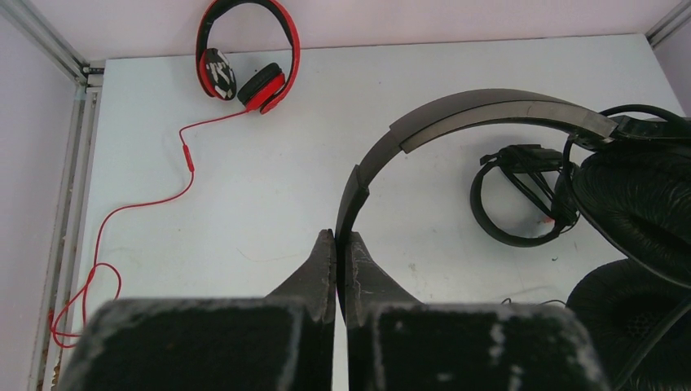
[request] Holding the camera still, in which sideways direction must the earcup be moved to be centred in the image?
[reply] left
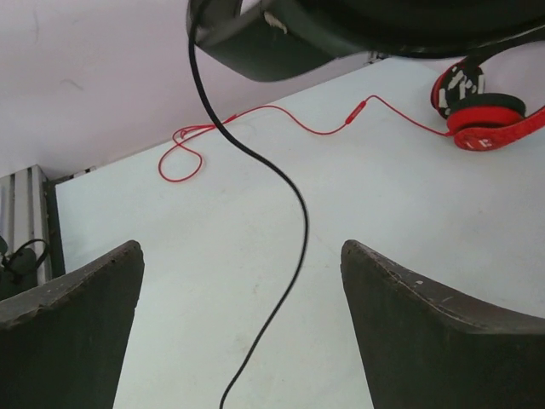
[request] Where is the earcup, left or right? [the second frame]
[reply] right
